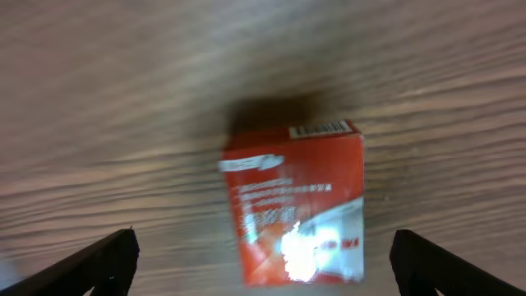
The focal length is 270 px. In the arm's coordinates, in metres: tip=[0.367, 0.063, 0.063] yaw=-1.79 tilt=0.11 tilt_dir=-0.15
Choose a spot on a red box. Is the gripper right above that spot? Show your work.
Red box: at (291, 167)
Going straight down, the gripper lands at: (261, 191)
Error right in the picture: about 0.015 m
Error up in the picture: about 0.012 m
Picture right, in the arm's axes = (cos(yaw), sin(yaw)) = (cos(-1.79), sin(-1.79)) = (-0.217, -0.976)
Picture up, in the arm's axes = (-sin(yaw), cos(yaw)) = (0.976, -0.217)
Move = error right * picture right + error up * picture up = 0.015 * (-0.217, -0.976) + 0.012 * (0.976, -0.217) = (0.008, -0.017) m
Target = tip + move = (0.367, 0.063) + (0.008, -0.017) = (0.375, 0.046) m
Distance to move = sqrt(0.008^2 + (-0.017)^2) = 0.019 m
Lined up (within 0.02 m)? 0.019 < 0.02, so yes
